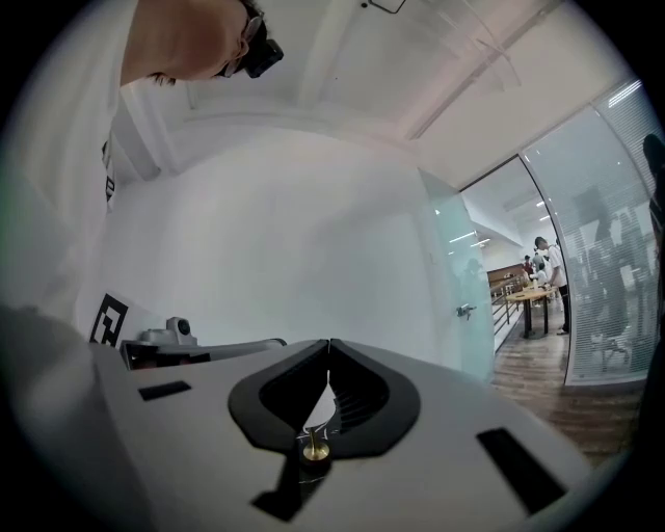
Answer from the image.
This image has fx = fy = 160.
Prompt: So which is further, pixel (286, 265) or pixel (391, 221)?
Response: pixel (391, 221)

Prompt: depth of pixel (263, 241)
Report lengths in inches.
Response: 29.6 inches

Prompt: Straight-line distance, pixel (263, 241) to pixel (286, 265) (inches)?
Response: 6.7 inches

